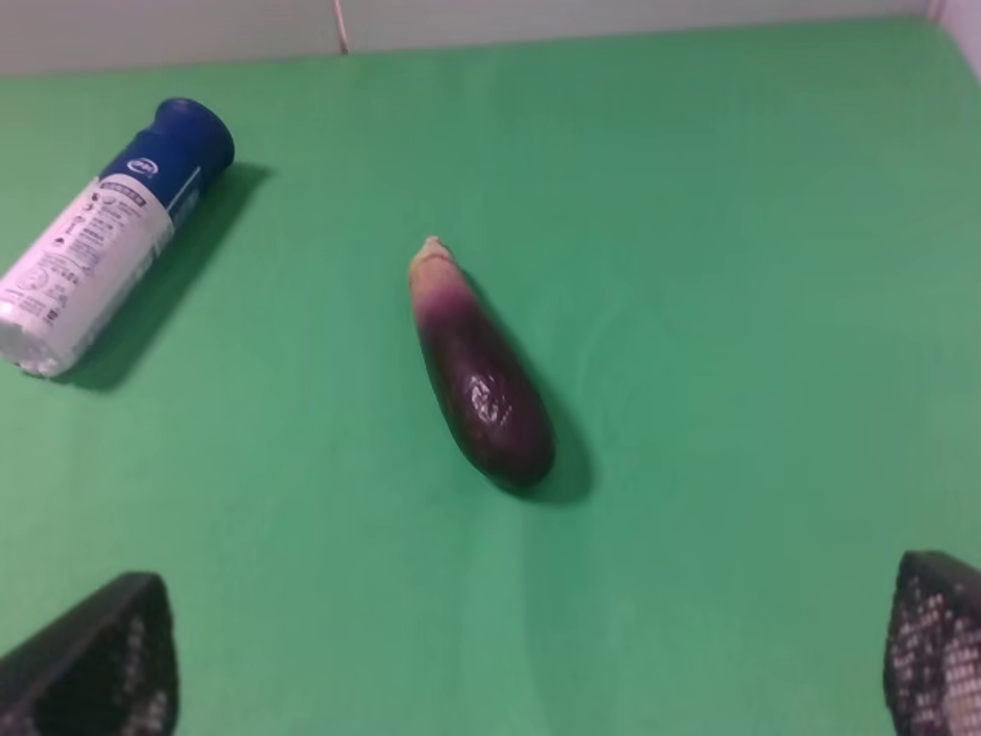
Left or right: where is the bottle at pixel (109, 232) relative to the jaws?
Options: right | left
left
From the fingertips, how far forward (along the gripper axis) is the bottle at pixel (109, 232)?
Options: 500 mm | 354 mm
354 mm
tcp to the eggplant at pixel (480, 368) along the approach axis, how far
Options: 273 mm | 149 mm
273 mm
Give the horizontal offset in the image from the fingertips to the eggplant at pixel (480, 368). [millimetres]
Left by 7 mm.
